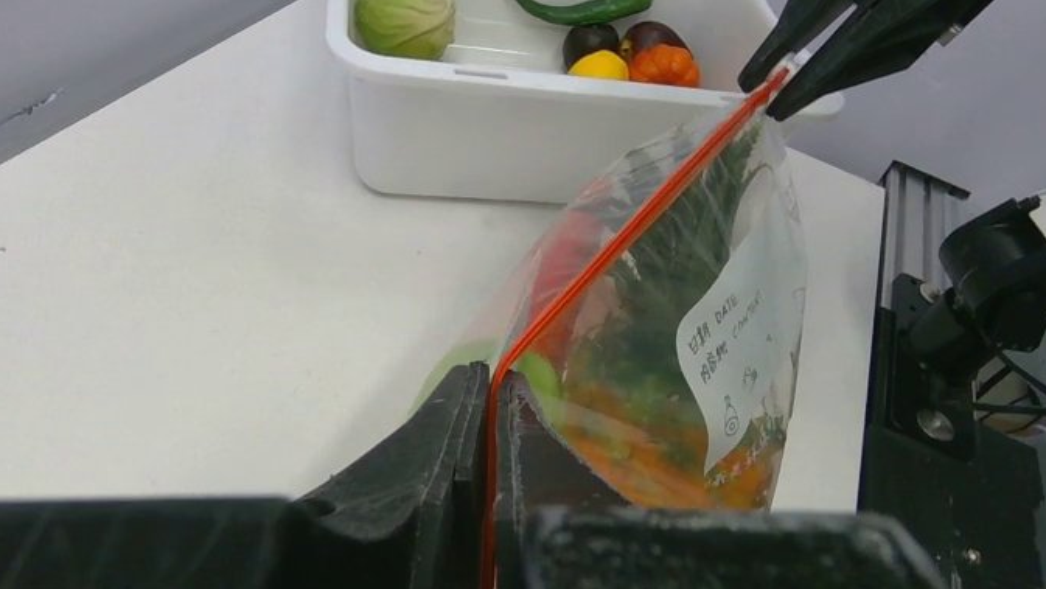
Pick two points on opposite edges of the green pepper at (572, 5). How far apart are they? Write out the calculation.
Real size ≈ 14.3 cm
Endpoints: (521, 7), (650, 4)
Size in pixels = √((650 − 521)² + (7 − 4)²) = 129 px
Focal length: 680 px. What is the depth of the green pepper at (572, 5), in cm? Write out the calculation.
Distance = focal length × real size / size in pixels = 680 × 14.3 / 129 = 75.4 cm
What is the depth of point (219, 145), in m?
0.59
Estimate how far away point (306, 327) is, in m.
0.49
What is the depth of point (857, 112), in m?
0.79
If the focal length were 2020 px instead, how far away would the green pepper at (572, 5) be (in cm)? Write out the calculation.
Distance = focal length × real size / size in pixels = 2020 × 14.3 / 129 = 223.9 cm
